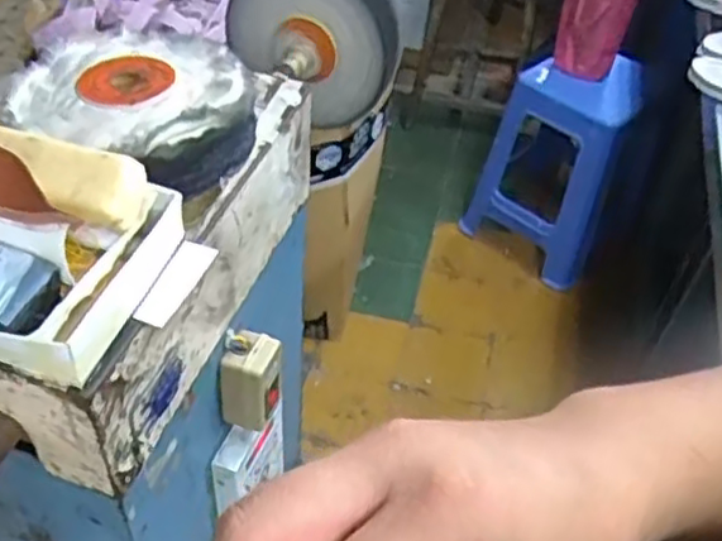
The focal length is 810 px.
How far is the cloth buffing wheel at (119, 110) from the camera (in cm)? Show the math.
Endpoints: (28, 67), (247, 158)
True size ≈ 22.3 cm
Apparent size = √((247 - 28)² + (158 - 67)²) = 237 px
Distance from the camera = focal length · true size / apparent size = 810 · 22.3 / 237 = 76.2 cm
